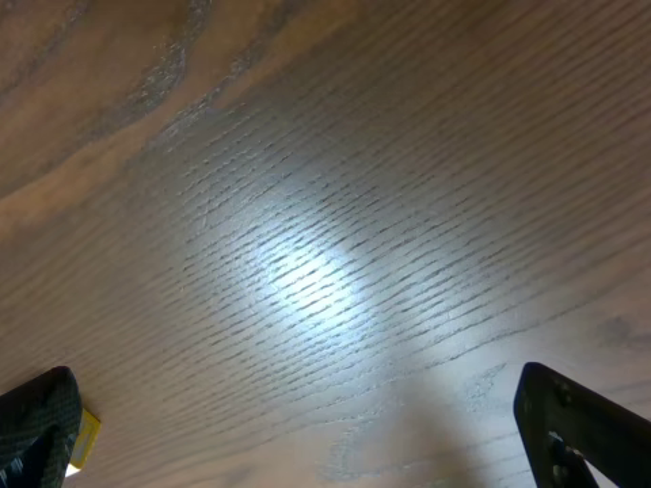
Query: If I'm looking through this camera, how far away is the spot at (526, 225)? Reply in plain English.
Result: Approximately 193 mm.
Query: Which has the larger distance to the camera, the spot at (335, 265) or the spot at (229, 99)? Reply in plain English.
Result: It would be the spot at (335, 265).
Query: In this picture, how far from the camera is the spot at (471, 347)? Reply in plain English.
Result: That's 223 mm.
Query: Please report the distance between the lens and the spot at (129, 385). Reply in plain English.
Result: The spot at (129, 385) sits about 226 mm away.
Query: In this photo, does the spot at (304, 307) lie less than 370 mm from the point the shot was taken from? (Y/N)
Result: Y
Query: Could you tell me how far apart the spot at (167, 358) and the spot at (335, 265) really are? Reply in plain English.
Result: approx 100 mm
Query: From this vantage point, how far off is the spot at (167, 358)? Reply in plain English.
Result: About 218 mm from the camera.
